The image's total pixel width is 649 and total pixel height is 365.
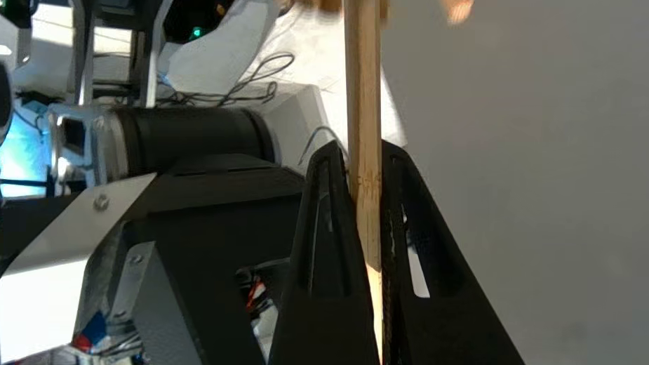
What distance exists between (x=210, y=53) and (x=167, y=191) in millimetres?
566

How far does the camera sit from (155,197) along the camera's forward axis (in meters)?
0.355

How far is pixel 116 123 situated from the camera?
416mm

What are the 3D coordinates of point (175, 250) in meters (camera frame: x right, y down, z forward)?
(-0.111, 0.050, 0.335)

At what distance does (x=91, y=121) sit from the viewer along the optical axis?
465 millimetres

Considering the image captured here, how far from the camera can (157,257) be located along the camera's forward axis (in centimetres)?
33.1

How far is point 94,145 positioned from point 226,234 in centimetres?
17.9

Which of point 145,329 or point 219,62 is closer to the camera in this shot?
point 145,329

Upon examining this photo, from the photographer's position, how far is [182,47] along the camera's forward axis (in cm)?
82.4

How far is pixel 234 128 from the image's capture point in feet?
1.555

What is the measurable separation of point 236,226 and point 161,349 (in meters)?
0.111

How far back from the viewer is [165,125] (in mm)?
436

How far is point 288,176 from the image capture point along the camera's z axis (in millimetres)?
428

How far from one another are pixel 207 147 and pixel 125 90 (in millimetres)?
396

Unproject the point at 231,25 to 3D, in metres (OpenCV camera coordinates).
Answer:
(-0.165, -0.275, 0.793)

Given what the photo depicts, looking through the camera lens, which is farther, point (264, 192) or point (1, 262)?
point (264, 192)

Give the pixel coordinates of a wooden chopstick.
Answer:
[364,127]
